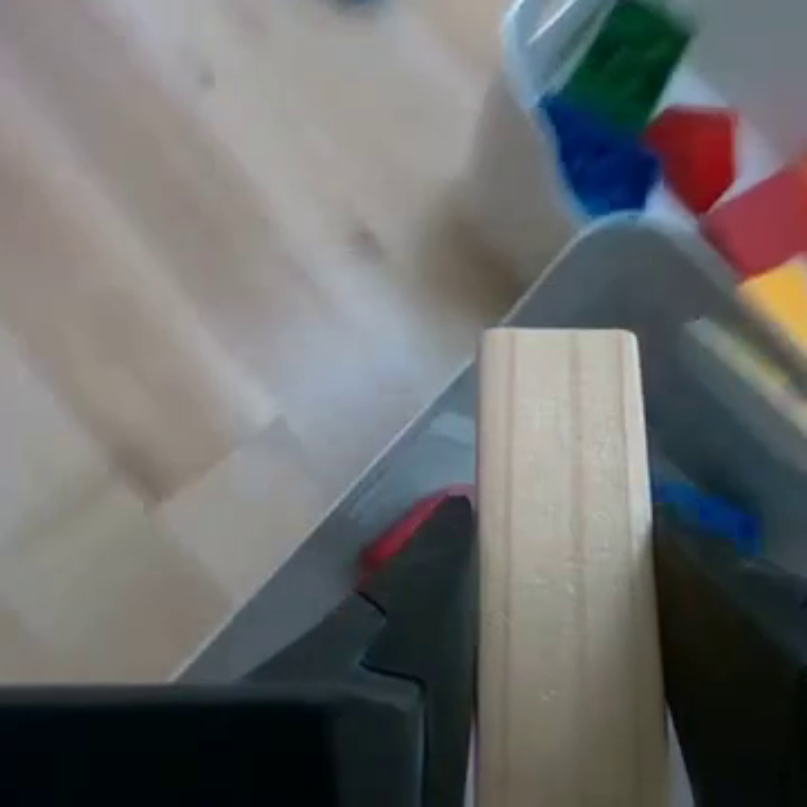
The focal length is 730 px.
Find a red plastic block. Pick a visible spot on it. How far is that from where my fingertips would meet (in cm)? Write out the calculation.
Where the fingertips would meet: pixel (564, 530), depth ≈ 10.9 cm
Red plastic block: pixel (691, 131), depth ≈ 26.0 cm
Forward = object depth - fingertip depth = 26.0 - 10.9 = 15.1 cm
Right of the fingertips ≈ 6.1 cm
Down from the fingertips ≈ -11.8 cm
Distance = √(forward² + right² + down²) = √(15.1² + 6.1² + (-11.8)²) = 20.1 cm
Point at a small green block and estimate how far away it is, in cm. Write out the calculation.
Position in the image: (615, 81)
Opposite edges: (592, 41), (664, 82)
Span in pixels = √((664 - 592)² + (82 - 41)²) = 83 px
True span ≈ 2.9 cm
Depth = focal length · true span / span in pixels = 730 · 2.9 / 83 = 25.5 cm
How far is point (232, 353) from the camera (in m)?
0.22
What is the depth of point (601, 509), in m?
0.10
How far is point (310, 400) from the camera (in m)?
0.22
